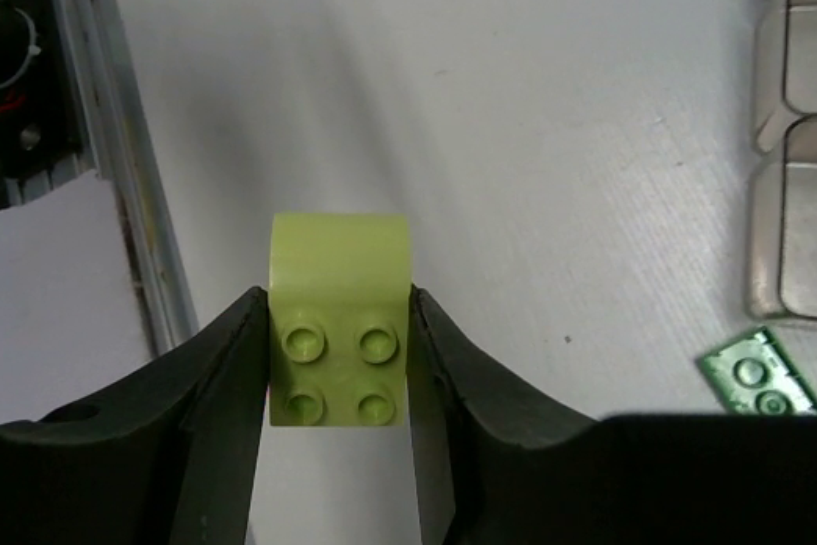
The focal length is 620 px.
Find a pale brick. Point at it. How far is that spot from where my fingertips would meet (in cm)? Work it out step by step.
Where the fingertips would meet: pixel (340, 303), depth ≈ 14.9 cm
Pale brick: pixel (338, 260), depth ≈ 13.8 cm
Ahead = object depth - fingertip depth = 13.8 - 14.9 = -1.1 cm
Right of the fingertips ≈ 0.0 cm
Down from the fingertips ≈ -1.1 cm
Straight-line distance = √(ahead² + right² + down²) = √((-1.1)² + 0.0² + (-1.1)²) = 1.6 cm
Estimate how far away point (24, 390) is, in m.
0.433
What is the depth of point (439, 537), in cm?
8.4
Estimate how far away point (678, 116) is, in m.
0.309
